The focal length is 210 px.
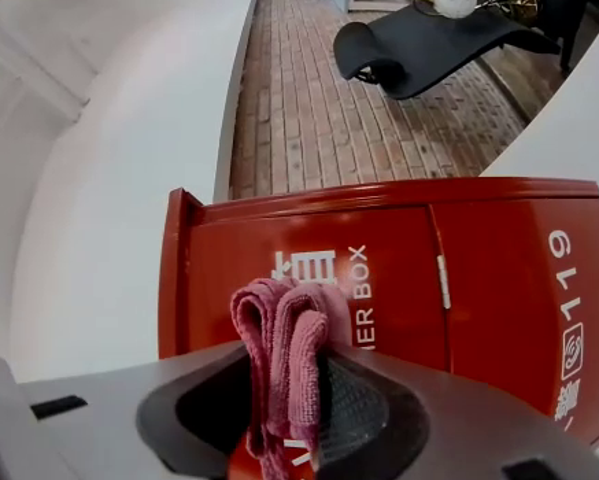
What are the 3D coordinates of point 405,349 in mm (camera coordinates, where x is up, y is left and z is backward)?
(-73, -71, -123)

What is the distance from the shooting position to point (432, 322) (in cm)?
12.5

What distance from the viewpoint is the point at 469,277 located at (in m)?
0.128

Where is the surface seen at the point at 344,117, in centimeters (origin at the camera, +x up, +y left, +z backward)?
(48.0, -18.2, -73.7)

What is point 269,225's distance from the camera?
0.502 ft

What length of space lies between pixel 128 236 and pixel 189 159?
0.326 m

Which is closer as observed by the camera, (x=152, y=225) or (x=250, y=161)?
(x=152, y=225)

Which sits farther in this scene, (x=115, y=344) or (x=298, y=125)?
(x=298, y=125)

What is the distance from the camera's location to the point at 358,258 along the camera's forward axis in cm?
14.1

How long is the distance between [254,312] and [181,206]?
0.118 meters

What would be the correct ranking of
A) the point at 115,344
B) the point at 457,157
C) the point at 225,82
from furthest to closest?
the point at 225,82 → the point at 457,157 → the point at 115,344

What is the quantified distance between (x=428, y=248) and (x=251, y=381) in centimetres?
13.9

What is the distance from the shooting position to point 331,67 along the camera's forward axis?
841 mm

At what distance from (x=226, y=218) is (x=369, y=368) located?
0.462ft

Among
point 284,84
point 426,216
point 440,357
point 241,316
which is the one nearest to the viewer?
point 241,316

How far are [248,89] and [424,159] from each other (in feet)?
2.782

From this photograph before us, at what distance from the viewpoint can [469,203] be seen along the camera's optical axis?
0.462 ft

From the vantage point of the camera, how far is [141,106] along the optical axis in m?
0.761

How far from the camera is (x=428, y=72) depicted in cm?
42.9

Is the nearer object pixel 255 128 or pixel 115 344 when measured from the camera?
pixel 115 344

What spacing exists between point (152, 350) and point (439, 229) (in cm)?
65.7

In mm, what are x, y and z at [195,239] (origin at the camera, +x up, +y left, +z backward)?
(0, 85, -157)

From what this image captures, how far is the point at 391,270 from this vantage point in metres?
0.137
